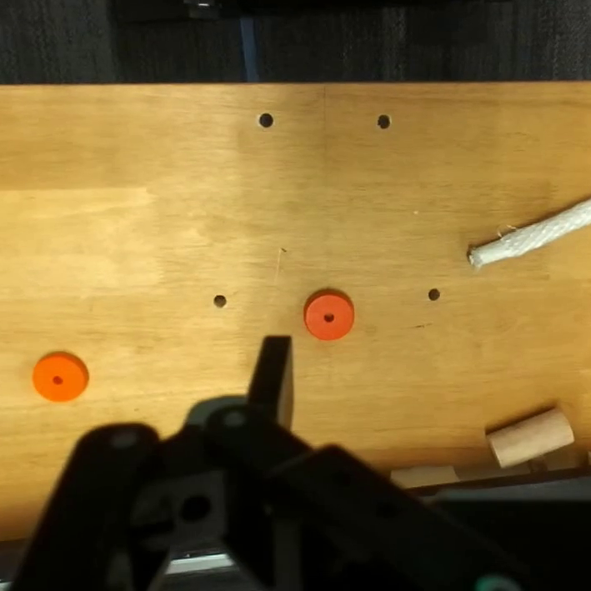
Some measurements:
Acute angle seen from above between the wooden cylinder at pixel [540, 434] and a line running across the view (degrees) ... 21°
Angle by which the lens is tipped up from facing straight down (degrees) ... 17°
